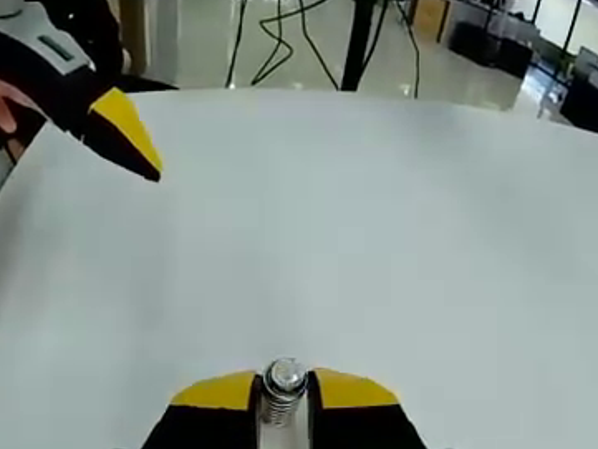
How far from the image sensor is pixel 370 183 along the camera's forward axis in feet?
0.944

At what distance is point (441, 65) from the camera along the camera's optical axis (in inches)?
140.28

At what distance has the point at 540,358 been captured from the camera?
18.0cm

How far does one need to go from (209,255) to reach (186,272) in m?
0.019

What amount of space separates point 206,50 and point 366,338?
110.35 inches

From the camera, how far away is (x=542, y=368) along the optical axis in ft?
0.571

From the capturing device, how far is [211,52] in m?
2.448

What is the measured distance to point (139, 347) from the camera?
0.527ft

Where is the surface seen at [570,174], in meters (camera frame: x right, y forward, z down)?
(0.385, 0.382, -0.068)

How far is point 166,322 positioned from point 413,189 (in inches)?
8.68

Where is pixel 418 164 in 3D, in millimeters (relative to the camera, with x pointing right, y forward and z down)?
(115, 321, -57)

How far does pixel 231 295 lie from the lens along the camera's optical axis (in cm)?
19.3

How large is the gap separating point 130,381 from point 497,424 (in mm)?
196

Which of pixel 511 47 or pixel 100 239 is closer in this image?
pixel 100 239

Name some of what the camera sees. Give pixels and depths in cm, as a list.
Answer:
- white table [441, 260]: 23.4 cm
- small upright spring [284, 403]: 11.8 cm

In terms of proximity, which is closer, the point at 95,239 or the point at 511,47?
the point at 95,239

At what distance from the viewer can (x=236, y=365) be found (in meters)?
0.163

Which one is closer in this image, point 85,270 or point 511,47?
point 85,270
